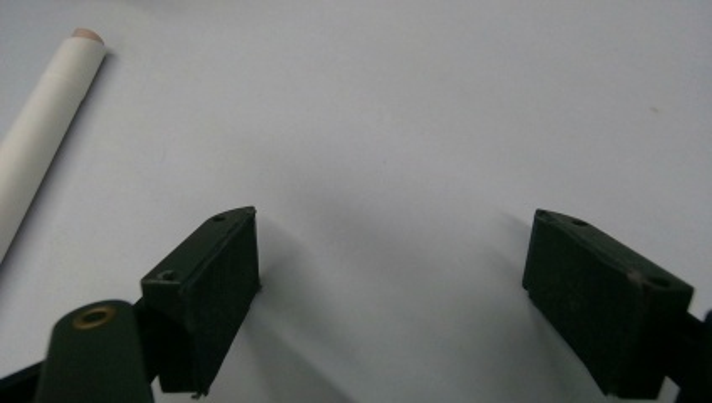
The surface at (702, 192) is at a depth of 11.7 centimeters.
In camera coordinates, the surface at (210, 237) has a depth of 7.2 centimeters.
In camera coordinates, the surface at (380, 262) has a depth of 10.6 centimeters.
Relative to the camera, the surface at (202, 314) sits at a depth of 6.2 centimeters.
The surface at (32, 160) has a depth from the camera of 11.4 centimeters.
